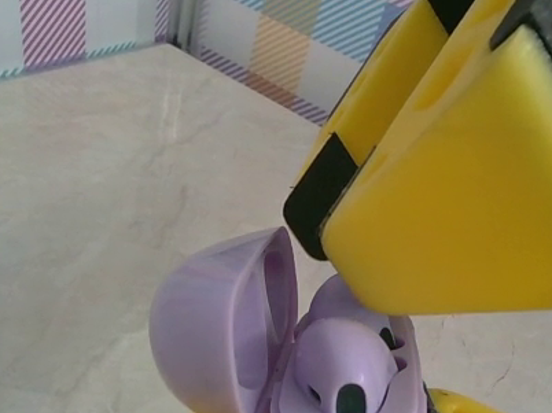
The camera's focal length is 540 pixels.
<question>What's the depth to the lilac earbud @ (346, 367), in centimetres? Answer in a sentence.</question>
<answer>The depth of the lilac earbud @ (346, 367) is 6.4 centimetres.</answer>
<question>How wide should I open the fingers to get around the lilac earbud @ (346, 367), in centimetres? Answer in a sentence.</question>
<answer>The width across the lilac earbud @ (346, 367) works out to 1.3 centimetres.</answer>
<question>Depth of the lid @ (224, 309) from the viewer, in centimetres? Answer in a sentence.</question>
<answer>The lid @ (224, 309) is at a depth of 6.2 centimetres.</answer>
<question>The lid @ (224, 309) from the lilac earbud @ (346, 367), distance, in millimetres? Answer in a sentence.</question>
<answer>The estimated distance from the lilac earbud @ (346, 367) to the lid @ (224, 309) is 16 millimetres.</answer>
